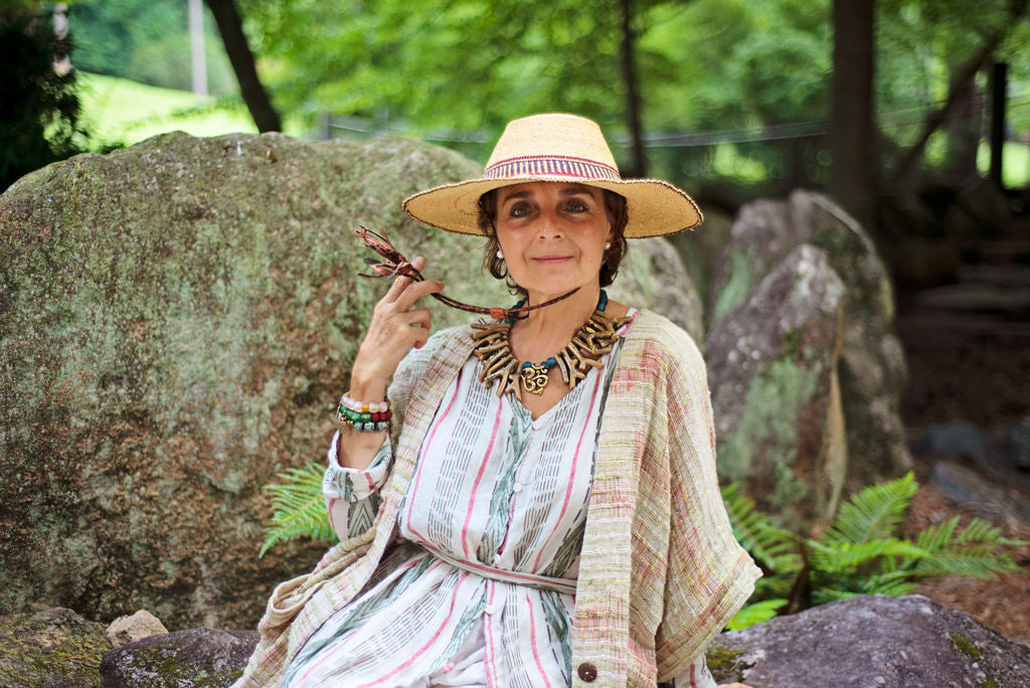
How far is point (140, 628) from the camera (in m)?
3.23
